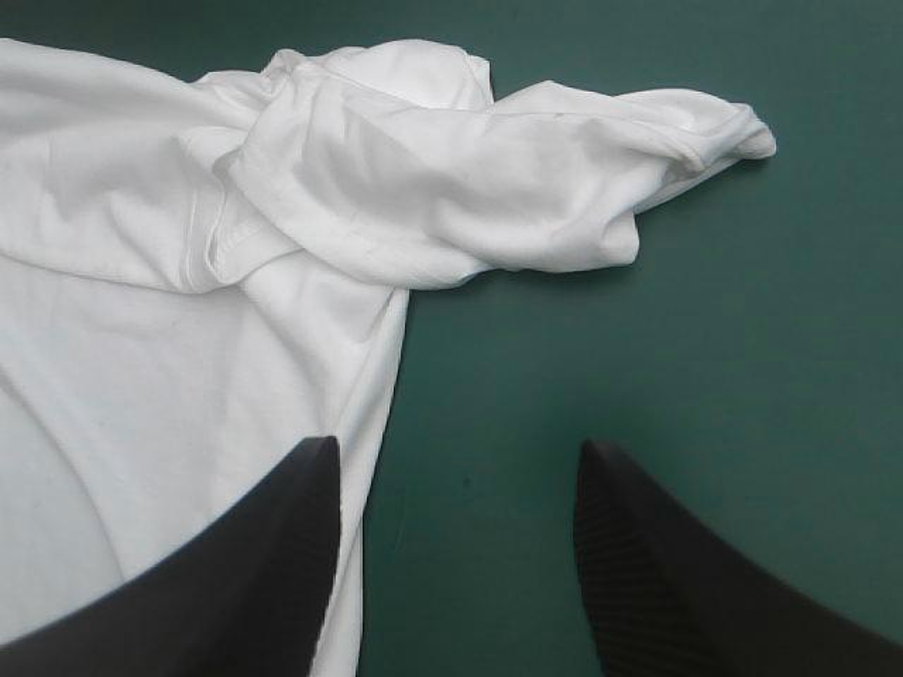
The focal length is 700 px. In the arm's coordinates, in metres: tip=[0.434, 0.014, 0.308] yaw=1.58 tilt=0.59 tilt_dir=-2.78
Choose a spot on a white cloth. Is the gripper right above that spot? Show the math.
White cloth: pixel (217, 239)
Going straight down, the gripper lands at: (551, 456)
Error right in the image ≈ -0.184 m
Error up in the image ≈ 0.114 m
Image right, in the arm's axes = (cos(yaw), sin(yaw)) = (cos(1.58), sin(1.58)) = (-0.009, 1.000)
Image up, in the arm's axes = (-sin(yaw), cos(yaw)) = (-1.000, -0.009)
Move = error right · image right + error up · image up = -0.184 · (-0.009, 1.000) + 0.114 · (-1.000, -0.009) = (-0.112, -0.185) m
Goal = tip + move = (0.434, 0.014) + (-0.112, -0.185) = (0.322, -0.171) m
Distance to move = √((-0.112)² + (-0.185)²) = 0.216 m
Lined up (within 0.02 m)? 0.216 ≥ 0.02, so no
